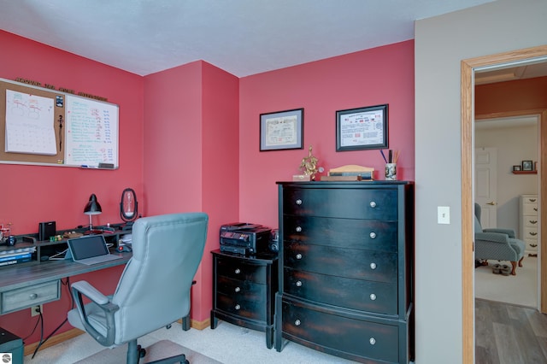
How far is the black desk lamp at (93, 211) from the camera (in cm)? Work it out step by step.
Endpoints: (93, 193), (90, 232)
Real size ≈ 35.2 cm
Size in the image = sqrt((93 - 90)^2 + (232 - 193)^2) = 39 px
Focal length ≈ 300 px
Depth = focal length * real size / size in the image = 300 * 35.2 / 39 = 270.8 cm
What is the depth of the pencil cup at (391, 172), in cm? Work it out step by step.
Endpoints: (391, 162), (391, 180)
Real size ≈ 13.4 cm
Size in the image = 180 - 162 = 18 px
Depth = focal length * real size / size in the image = 300 * 13.4 / 18 = 223.3 cm
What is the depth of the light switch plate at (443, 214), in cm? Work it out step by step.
Endpoints: (443, 206), (443, 224)
Real size ≈ 12.7 cm
Size in the image = 224 - 206 = 18 px
Depth = focal length * real size / size in the image = 300 * 12.7 / 18 = 211.7 cm
